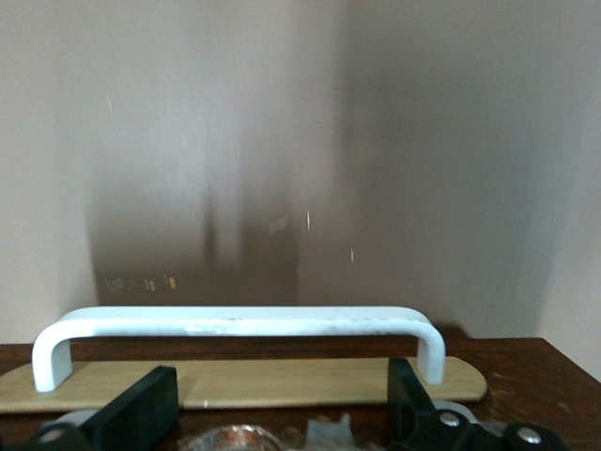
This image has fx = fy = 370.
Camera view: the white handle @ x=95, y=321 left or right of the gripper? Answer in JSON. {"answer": "left"}
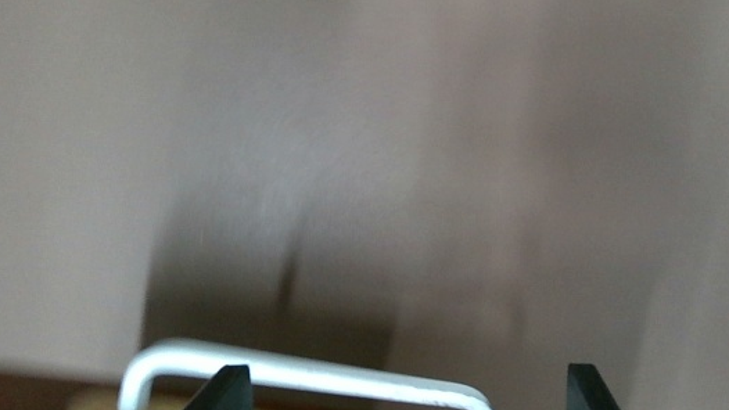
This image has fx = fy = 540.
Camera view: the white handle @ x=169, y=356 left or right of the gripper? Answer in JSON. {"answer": "left"}
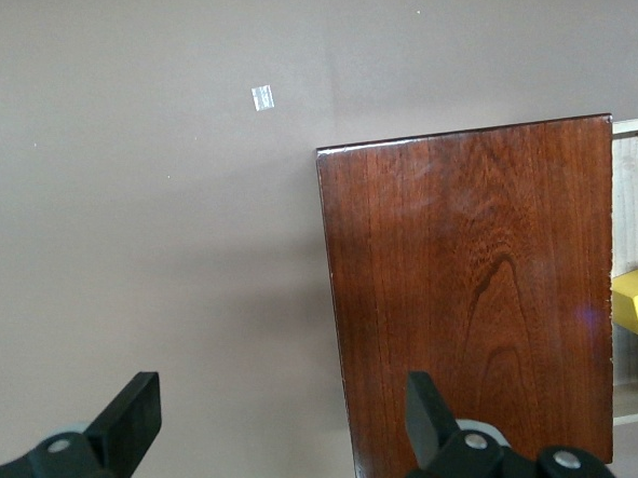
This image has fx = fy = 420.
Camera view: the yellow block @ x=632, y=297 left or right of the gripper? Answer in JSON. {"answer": "right"}
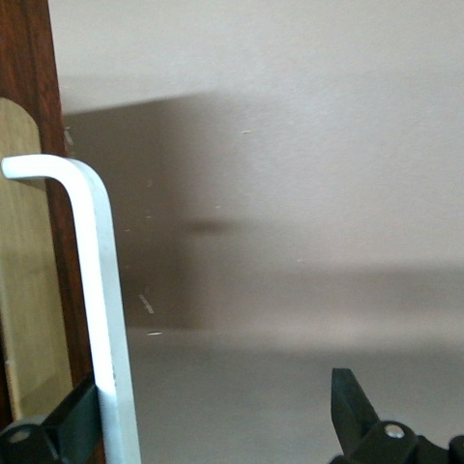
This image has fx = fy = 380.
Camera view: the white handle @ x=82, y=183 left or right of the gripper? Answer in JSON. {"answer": "left"}
